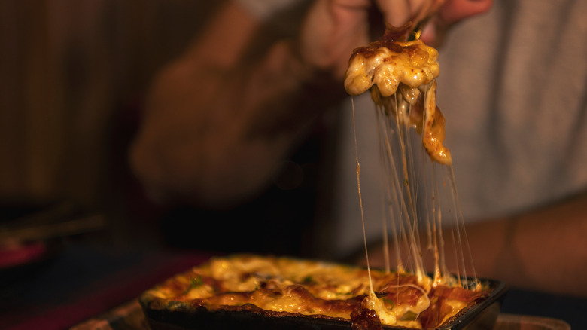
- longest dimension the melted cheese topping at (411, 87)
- Probably 3.0 in.
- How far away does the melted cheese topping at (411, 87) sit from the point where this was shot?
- The camera is 17.6 in from the melted cheese topping at (411, 87).
